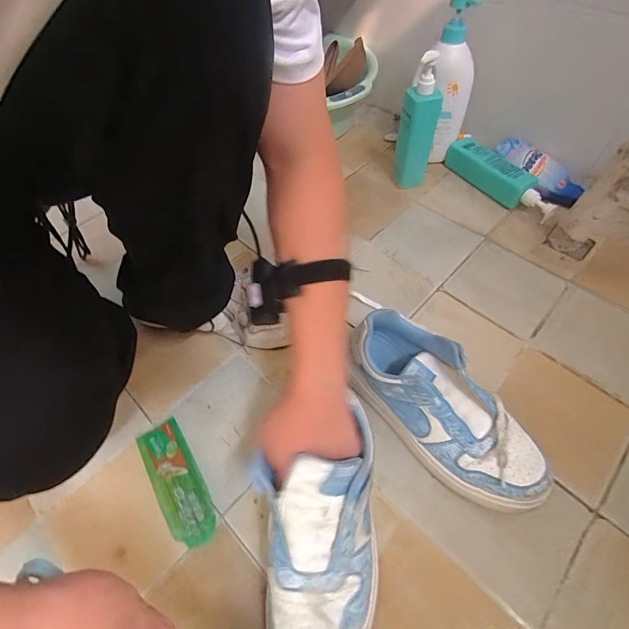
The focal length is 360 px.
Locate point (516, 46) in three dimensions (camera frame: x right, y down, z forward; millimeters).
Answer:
(476, -635, 852)

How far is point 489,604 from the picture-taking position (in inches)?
15.23

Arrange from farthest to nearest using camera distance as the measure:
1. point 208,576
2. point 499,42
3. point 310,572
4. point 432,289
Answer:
point 499,42 → point 432,289 → point 208,576 → point 310,572

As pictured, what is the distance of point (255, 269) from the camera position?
1.314 ft

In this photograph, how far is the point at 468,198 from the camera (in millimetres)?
737

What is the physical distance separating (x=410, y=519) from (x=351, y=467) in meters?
0.146

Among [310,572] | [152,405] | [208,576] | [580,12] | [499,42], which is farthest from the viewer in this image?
[499,42]

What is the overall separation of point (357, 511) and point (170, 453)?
0.814 feet

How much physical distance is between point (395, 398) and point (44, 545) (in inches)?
16.93

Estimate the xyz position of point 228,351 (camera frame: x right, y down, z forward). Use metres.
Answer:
(-0.129, 0.055, 0.541)

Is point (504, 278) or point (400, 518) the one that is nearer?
point (400, 518)

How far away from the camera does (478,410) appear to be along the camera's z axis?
1.408 ft

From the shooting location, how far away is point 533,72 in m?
0.834

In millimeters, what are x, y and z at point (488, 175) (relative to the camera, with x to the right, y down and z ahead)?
(339, -274, 715)

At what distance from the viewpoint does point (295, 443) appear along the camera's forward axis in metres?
0.348

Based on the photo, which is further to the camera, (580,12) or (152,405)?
(580,12)

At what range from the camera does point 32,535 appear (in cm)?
41.2

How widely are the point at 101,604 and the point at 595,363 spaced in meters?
0.617

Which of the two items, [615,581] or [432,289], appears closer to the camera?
[615,581]

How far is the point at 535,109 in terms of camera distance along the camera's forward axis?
0.851 metres

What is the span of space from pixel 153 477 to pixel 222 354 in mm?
178

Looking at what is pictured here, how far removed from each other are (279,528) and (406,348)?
261mm

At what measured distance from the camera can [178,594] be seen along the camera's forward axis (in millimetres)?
385
